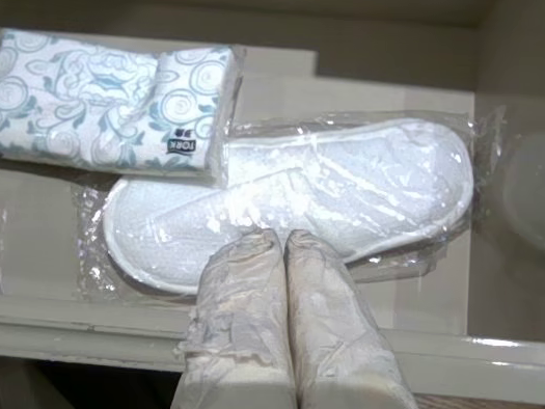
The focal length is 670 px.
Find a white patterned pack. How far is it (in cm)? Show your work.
Location: (88, 106)
Edge pixels: (98, 170), (107, 48)
Size in pixels = √((107 - 98)² + (170 - 48)²) = 122 px
Physical size ≈ 9.6 cm
Depth = focal length · physical size / size in pixels = 670 · 9.6 / 122 = 52.7 cm
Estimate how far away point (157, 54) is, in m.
0.506
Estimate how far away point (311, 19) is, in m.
0.549
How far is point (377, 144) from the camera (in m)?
0.484
